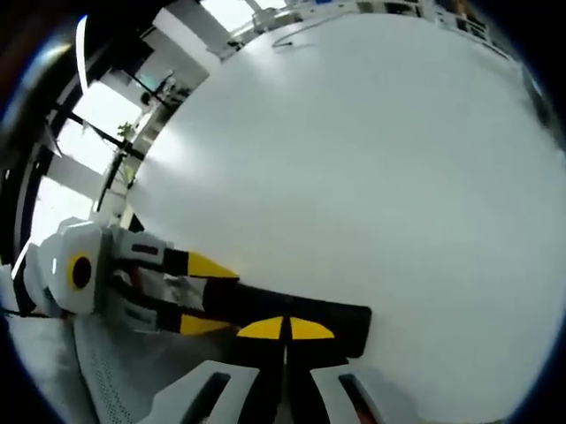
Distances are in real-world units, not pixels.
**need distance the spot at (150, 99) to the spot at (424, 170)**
Straight-line distance, the spot at (150, 99) to the spot at (424, 170): 376.0 cm.

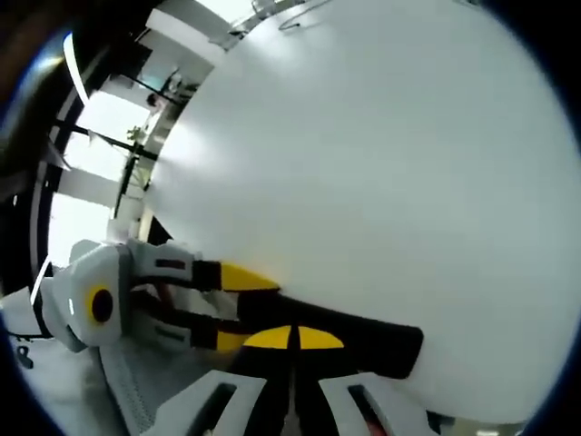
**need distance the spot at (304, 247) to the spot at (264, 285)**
Straight-line distance, the spot at (304, 247) to the spot at (264, 285): 4.6 cm.

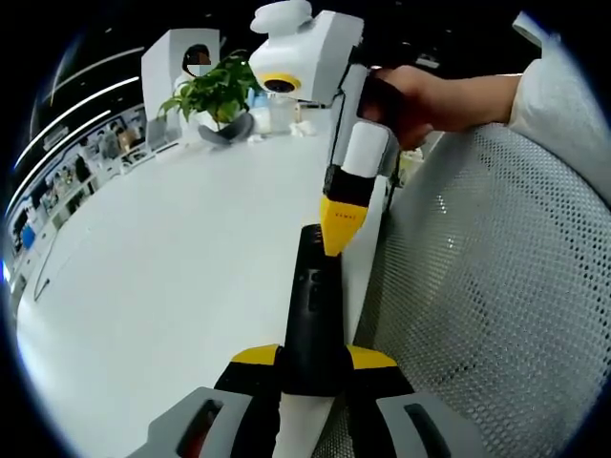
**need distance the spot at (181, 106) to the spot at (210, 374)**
Straight-line distance, the spot at (181, 106) to the spot at (210, 374): 69.9 cm.

